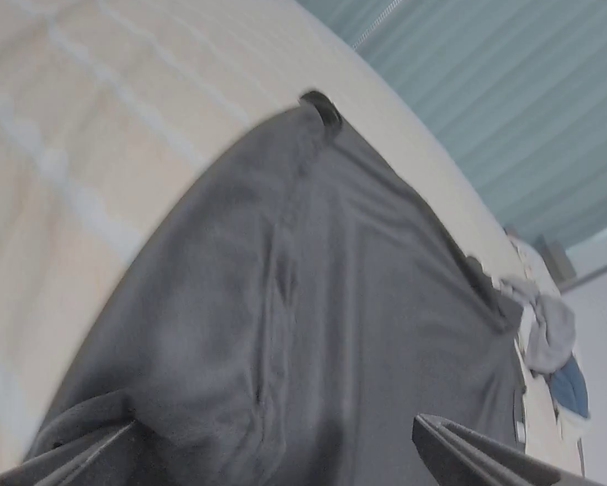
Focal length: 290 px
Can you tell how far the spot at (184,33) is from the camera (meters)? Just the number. 0.247
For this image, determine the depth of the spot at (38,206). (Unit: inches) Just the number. 3.6
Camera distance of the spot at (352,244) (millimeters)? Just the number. 216
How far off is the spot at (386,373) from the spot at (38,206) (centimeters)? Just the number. 20.9
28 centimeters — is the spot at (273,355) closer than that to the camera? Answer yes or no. yes
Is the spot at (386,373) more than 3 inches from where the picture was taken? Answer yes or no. yes
